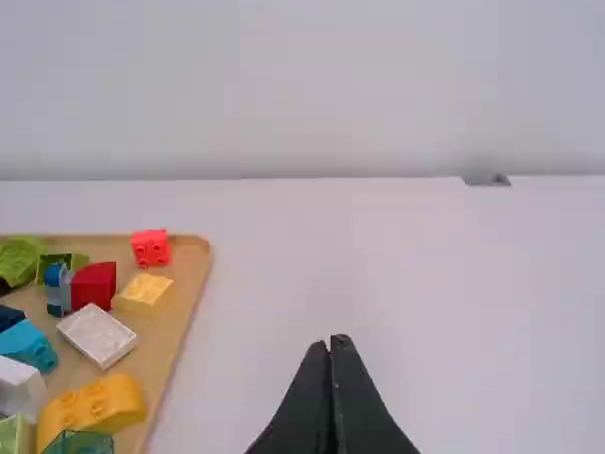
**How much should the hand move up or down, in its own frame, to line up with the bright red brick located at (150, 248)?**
down by 12.5 cm

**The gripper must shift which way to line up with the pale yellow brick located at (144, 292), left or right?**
left

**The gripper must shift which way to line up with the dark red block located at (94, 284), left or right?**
left

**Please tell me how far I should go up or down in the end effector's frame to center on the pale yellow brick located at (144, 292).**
down by 13.5 cm

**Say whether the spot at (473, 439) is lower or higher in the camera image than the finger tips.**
lower

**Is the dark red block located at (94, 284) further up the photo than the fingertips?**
yes

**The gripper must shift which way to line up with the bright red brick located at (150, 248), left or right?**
left

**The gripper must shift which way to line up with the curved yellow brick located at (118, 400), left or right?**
left

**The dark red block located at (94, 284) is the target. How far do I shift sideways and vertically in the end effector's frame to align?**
left by 19.9 cm and down by 12.2 cm

